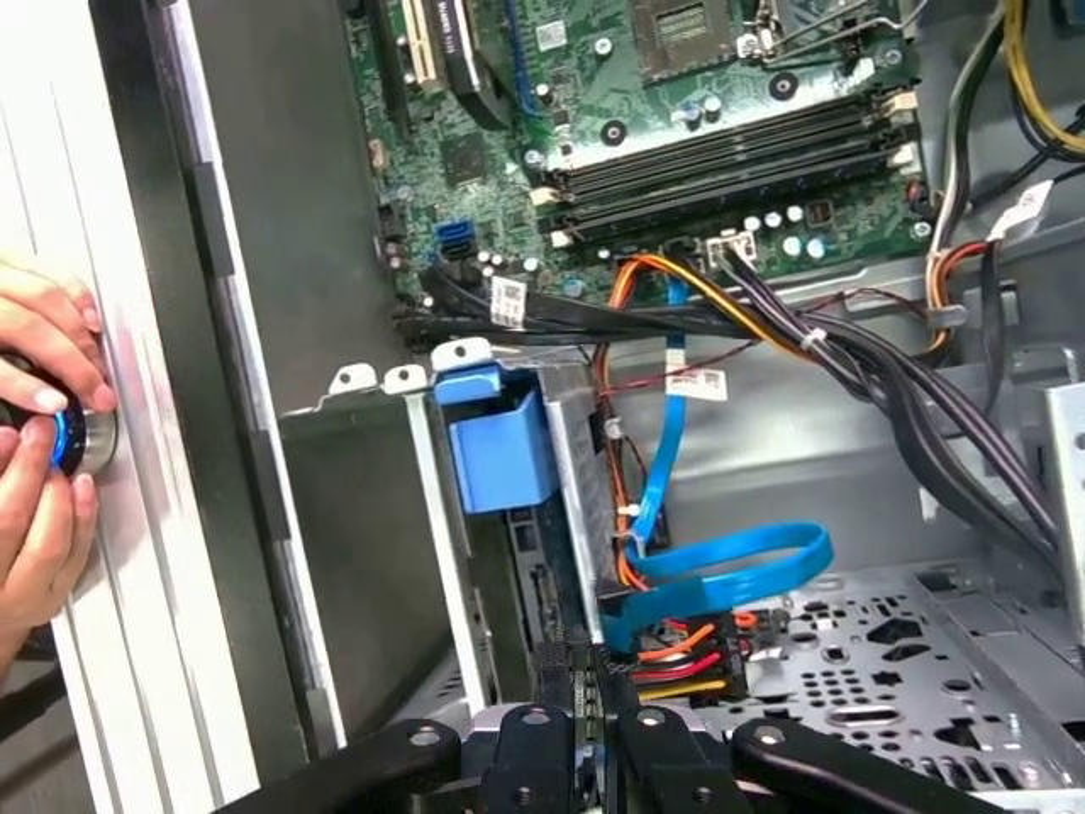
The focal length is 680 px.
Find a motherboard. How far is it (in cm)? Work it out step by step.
Location: (555, 139)
Edges: (369, 152), (919, 146)
Size in the image = √((919 − 369)² + (152 − 146)²) = 550 px
Real size ≈ 24.6 cm
Distance = focal length × real size ÷ size in the image = 680 × 24.6 ÷ 550 = 30.4 cm
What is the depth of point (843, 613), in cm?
29.6
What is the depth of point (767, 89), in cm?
29.2
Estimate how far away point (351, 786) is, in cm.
9.5
